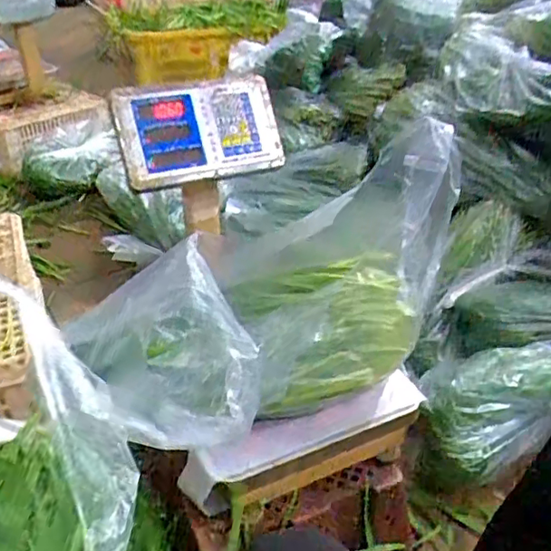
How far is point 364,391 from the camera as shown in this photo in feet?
2.475

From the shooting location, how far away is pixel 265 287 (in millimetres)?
760

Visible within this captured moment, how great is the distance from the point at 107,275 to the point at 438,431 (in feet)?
3.272

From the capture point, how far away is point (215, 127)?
0.916 m

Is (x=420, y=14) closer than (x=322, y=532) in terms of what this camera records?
No

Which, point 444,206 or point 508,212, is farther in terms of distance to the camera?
point 508,212

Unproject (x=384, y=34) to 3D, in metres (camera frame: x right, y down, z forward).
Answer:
(0.254, -0.560, 1.340)

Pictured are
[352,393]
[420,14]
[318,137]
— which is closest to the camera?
[352,393]

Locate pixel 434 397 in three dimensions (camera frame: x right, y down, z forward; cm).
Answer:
(25.1, 19.2, 90.8)

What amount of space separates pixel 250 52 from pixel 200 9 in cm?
77.1

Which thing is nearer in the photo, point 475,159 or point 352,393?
point 352,393

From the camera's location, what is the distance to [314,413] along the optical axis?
2.458 ft

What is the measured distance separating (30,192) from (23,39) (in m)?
0.490

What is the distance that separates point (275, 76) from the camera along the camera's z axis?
4.683 feet

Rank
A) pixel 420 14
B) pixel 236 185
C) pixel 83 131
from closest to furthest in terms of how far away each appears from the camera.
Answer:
pixel 420 14 → pixel 236 185 → pixel 83 131

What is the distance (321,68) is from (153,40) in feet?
3.150

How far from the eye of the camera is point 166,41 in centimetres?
210.1

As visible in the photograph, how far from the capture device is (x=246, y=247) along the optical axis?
1.309 m

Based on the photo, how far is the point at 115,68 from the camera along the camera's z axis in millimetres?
2516

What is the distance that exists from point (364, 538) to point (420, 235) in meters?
0.441

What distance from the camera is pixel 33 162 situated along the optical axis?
1800mm

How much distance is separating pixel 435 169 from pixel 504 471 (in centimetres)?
56.0

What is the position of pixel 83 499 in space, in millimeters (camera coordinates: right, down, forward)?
(-149, 174, 448)
